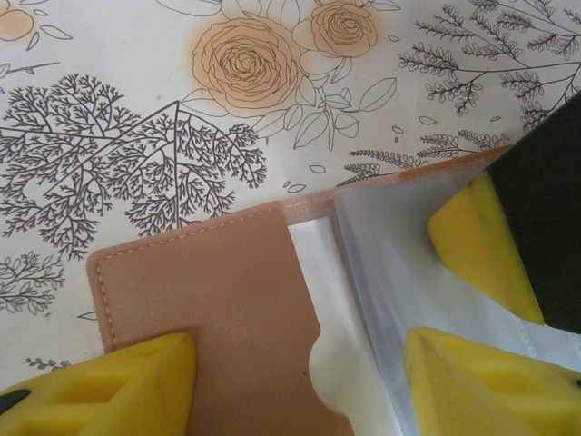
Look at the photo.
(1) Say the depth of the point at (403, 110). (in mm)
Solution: 132 millimeters
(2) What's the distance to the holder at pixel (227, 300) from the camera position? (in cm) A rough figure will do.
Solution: 11 centimeters
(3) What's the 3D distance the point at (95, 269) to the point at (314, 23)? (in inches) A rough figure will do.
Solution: 5 inches
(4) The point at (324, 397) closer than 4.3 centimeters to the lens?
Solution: nope
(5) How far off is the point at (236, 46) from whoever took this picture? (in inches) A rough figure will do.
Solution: 5 inches
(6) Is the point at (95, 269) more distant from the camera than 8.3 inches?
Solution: nope
